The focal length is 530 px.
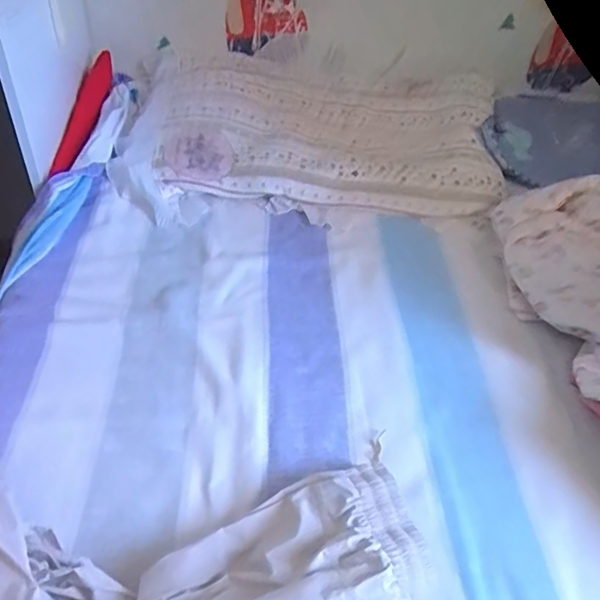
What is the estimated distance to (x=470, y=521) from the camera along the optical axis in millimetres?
605

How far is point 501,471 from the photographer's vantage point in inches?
25.94

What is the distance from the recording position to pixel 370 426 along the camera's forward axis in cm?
68.2

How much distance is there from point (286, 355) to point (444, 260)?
1.194ft

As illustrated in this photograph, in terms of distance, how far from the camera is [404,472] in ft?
2.102

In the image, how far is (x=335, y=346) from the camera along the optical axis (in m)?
0.769

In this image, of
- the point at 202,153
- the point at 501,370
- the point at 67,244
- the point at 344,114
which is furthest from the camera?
the point at 344,114

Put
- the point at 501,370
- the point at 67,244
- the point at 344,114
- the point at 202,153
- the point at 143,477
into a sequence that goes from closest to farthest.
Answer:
the point at 143,477 < the point at 501,370 < the point at 67,244 < the point at 202,153 < the point at 344,114

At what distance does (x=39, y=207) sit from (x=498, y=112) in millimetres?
919

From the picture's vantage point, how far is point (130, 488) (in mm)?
611

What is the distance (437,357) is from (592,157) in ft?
2.100

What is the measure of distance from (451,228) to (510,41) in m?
0.523

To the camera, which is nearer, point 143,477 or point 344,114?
point 143,477

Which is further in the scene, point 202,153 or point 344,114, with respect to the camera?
point 344,114

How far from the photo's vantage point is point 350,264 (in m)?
0.898

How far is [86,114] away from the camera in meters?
1.063

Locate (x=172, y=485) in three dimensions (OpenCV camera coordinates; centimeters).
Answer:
(-14.8, 21.6, 61.5)

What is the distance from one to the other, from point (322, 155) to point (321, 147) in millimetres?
27

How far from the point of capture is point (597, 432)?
0.705 meters

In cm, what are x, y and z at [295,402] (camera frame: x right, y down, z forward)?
(-0.6, 13.5, 70.0)

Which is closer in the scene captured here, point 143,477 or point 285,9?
point 143,477

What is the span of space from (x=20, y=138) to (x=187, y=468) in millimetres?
592

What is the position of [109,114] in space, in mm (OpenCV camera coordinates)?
(-369, -360, 1028)
